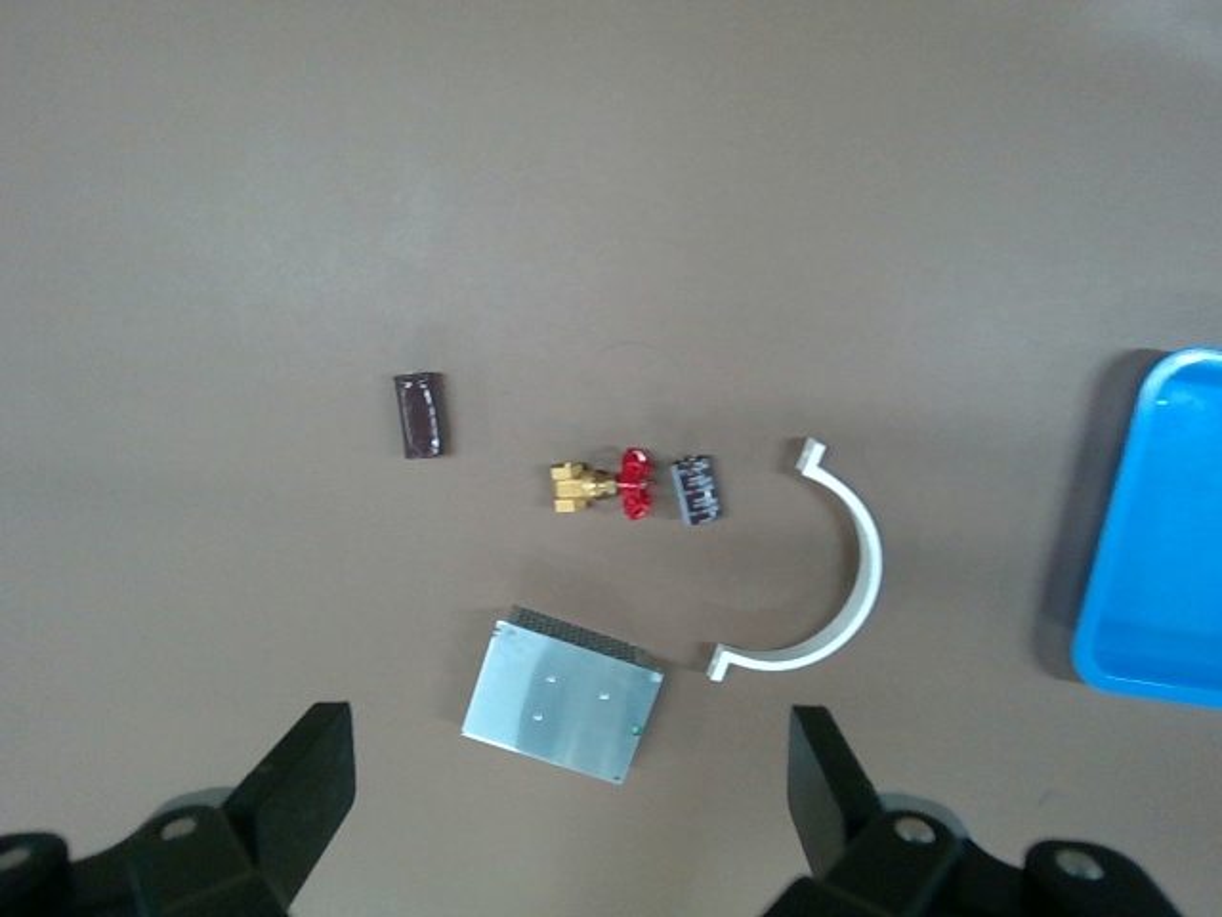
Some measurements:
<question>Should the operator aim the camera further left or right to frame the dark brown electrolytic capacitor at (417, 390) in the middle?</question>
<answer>left</answer>
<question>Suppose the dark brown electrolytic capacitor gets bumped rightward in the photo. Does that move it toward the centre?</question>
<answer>yes</answer>
